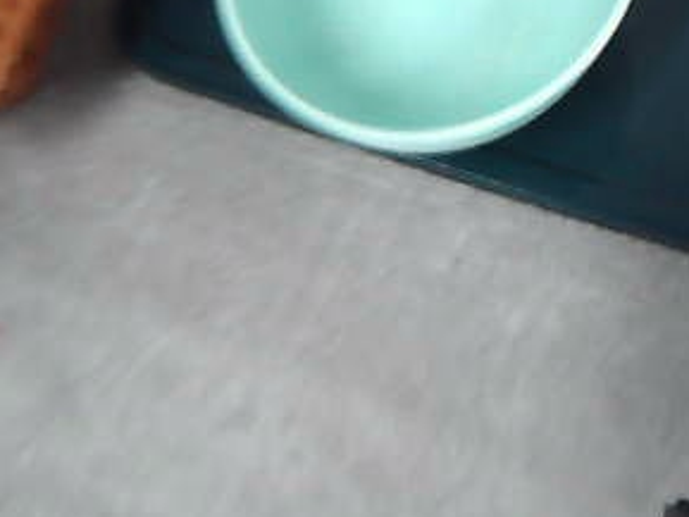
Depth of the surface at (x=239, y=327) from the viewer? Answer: Approx. 35.5 cm
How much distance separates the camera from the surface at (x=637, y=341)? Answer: Approx. 32.9 cm
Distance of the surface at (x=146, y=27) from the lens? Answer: Approx. 38.4 cm
